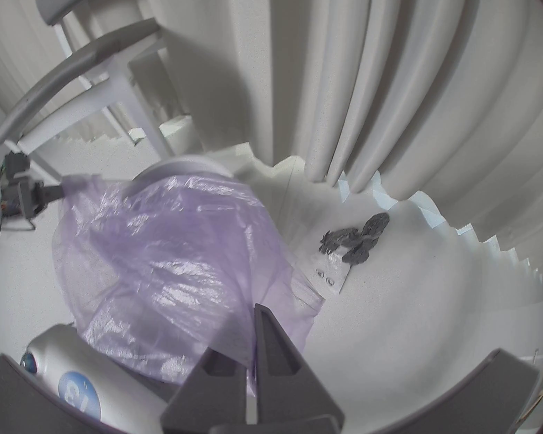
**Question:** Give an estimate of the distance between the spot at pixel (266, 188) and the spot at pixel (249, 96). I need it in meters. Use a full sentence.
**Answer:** Going straight from the spot at pixel (266, 188) to the spot at pixel (249, 96) covers 0.258 meters.

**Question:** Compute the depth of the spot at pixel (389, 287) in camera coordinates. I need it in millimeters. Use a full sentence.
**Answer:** In this image, the depth of the spot at pixel (389, 287) is roughly 416 millimeters.

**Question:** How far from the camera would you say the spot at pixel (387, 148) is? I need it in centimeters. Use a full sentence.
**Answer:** The spot at pixel (387, 148) is at a depth of 33.9 centimeters.

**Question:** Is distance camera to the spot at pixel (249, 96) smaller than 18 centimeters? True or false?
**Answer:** false

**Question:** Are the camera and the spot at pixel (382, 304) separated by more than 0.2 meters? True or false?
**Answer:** true

